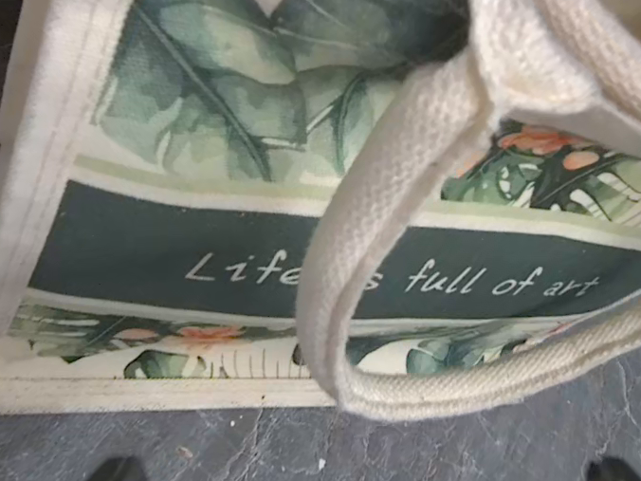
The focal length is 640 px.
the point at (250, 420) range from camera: 31.5 centimeters
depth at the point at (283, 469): 31.3 centimeters
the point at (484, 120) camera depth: 10.5 centimeters
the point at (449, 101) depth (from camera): 10.4 centimeters
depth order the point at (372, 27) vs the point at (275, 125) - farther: The point at (275, 125)
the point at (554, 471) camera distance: 38.8 centimeters
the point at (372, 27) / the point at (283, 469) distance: 24.2 centimeters
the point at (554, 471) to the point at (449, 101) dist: 33.9 centimeters
